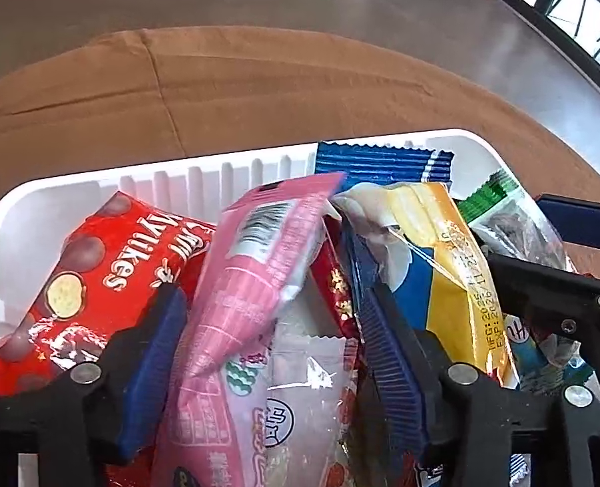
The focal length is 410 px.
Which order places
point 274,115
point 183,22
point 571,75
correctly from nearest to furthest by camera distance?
point 274,115 → point 183,22 → point 571,75

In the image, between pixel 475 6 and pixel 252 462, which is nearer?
pixel 252 462

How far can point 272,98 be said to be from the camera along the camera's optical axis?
9.20 inches

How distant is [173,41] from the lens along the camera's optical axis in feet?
0.808

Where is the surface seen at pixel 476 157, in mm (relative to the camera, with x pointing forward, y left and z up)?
(206, -96, 44)

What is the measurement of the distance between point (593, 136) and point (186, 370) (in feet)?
6.865

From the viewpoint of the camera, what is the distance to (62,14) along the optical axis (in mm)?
1055

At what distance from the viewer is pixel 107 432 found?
0.064 meters

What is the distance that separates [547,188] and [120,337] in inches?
10.68

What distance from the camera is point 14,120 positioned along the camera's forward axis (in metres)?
0.186

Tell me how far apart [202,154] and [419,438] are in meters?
0.170

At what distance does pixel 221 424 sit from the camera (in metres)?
0.085

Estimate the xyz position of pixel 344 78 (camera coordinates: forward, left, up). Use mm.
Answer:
(262, -31, 110)

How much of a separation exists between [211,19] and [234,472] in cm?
138.6

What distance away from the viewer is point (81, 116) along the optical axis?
196 mm

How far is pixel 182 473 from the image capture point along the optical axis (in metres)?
0.079

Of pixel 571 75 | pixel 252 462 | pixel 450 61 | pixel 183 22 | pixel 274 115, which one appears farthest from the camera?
pixel 571 75

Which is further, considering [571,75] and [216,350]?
[571,75]

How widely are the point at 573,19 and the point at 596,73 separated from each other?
0.475 m

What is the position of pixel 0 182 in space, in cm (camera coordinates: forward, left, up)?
(17.5, 15.6, 2.7)

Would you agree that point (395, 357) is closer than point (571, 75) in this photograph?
Yes

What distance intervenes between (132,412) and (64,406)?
0.044ft

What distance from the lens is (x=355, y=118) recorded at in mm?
242
